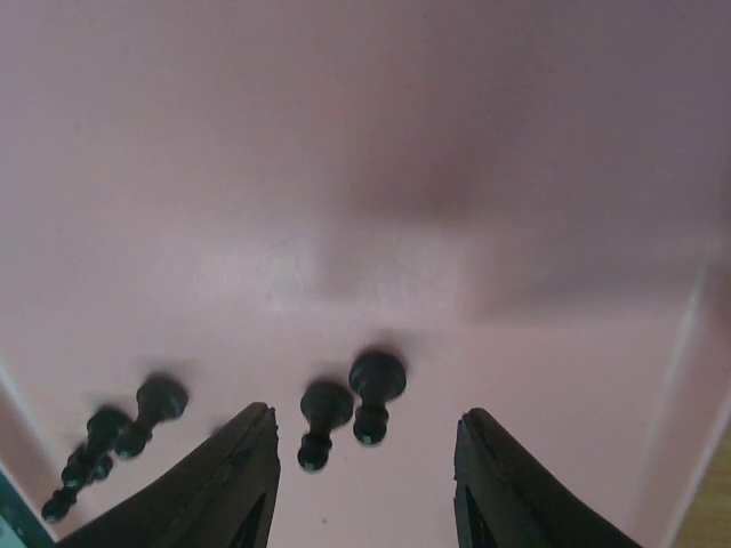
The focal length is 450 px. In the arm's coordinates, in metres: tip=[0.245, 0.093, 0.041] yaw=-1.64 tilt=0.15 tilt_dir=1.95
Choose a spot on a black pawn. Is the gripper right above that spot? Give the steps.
Black pawn: at (326, 404)
Where the gripper would land: (386, 348)
Offset right in the image ≈ -0.017 m
Offset up in the image ≈ -0.019 m
Image right, in the arm's axes = (cos(yaw), sin(yaw)) = (cos(-1.64), sin(-1.64)) = (-0.069, -0.998)
Image up, in the arm's axes = (-sin(yaw), cos(yaw)) = (0.998, -0.069)
Move = offset right × image right + offset up × image up = -0.017 × (-0.069, -0.998) + (-0.019) × (0.998, -0.069) = (-0.018, 0.018) m
Target = tip + move = (0.245, 0.093) + (-0.018, 0.018) = (0.227, 0.111) m
Distance to move = √((-0.018)² + 0.018²) = 0.025 m
Lined up (within 0.02 m)? 0.025 ≥ 0.02, so no
